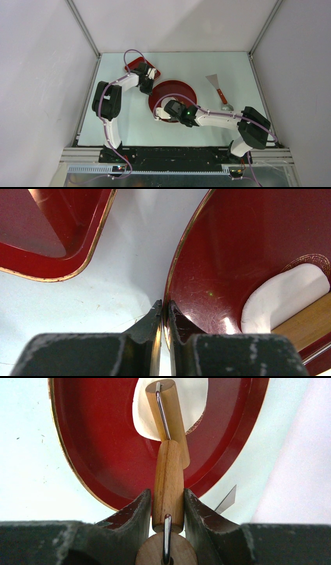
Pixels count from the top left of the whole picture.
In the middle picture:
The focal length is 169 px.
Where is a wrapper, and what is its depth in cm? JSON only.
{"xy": [289, 292], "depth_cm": 17.3}
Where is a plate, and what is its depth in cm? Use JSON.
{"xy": [234, 247], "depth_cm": 14.0}
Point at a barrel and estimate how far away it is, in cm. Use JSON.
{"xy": [308, 319], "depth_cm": 18.6}
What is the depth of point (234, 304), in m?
0.166
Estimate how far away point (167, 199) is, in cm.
11.6
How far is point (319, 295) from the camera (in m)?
0.184
